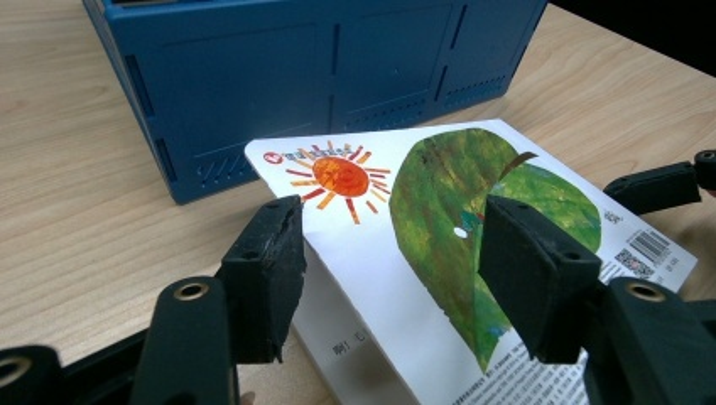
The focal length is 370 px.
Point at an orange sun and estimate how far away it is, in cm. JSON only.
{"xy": [343, 179], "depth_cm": 15.4}
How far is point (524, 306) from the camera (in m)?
0.078
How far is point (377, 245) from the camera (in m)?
0.121
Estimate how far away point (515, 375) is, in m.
0.093
